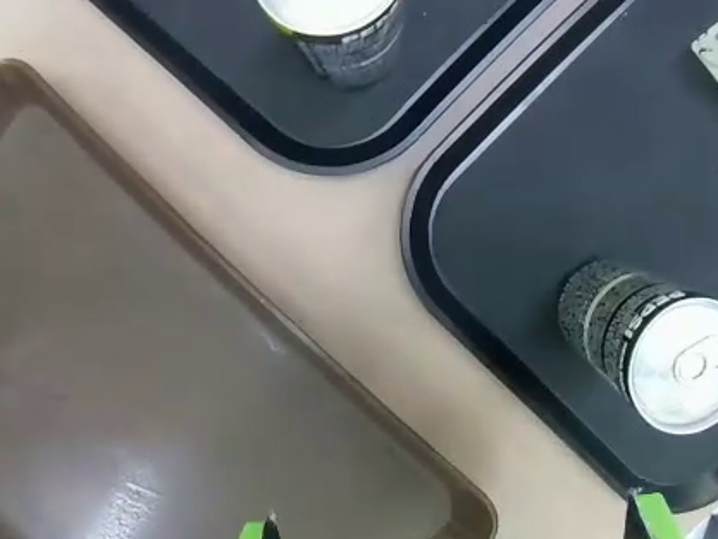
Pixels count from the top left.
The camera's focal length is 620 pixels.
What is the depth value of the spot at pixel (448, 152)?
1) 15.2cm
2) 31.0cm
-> 2
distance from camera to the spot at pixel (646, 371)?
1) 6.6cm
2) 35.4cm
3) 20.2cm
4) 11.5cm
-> 3
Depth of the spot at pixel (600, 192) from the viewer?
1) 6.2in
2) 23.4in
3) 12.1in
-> 3
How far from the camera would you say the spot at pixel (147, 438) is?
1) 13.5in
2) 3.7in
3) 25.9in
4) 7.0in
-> 1
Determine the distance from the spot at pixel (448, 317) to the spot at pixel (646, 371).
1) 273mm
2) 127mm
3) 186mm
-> 2
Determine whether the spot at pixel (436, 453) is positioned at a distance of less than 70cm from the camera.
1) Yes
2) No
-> 1
